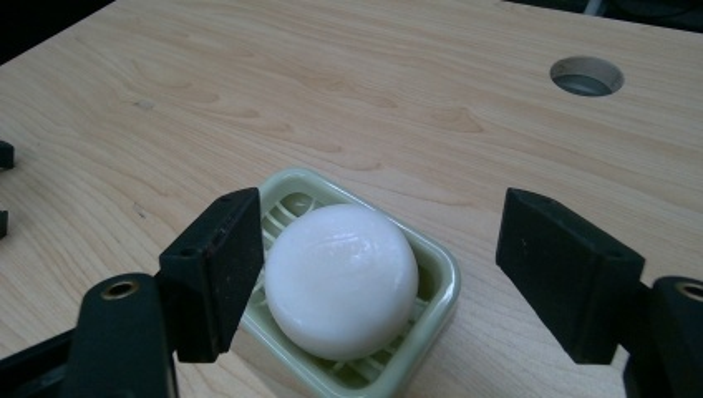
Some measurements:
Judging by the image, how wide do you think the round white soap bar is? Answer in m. 0.062 metres
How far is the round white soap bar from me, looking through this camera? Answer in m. 0.147 metres
